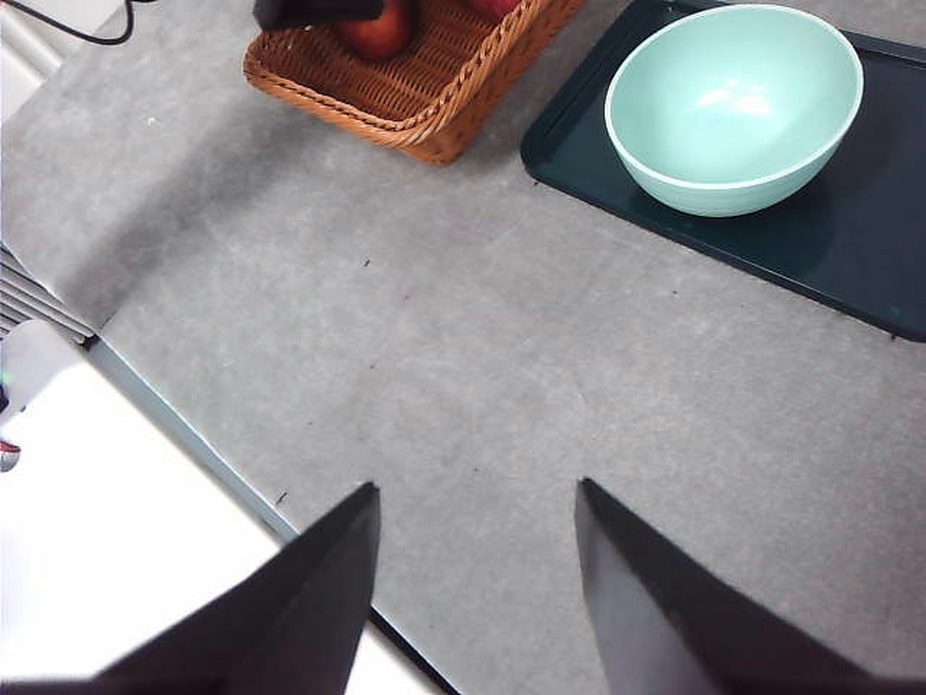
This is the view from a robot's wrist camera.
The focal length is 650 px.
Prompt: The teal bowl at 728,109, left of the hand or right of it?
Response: Right.

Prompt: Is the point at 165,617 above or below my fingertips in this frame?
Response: Below.

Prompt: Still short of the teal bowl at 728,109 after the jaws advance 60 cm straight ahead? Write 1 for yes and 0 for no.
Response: 0

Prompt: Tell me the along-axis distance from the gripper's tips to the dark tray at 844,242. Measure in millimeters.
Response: 224 mm.

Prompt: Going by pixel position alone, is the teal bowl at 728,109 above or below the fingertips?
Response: Above.

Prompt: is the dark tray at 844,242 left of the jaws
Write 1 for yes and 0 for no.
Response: 0

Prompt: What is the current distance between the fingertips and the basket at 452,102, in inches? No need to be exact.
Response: 12 in.

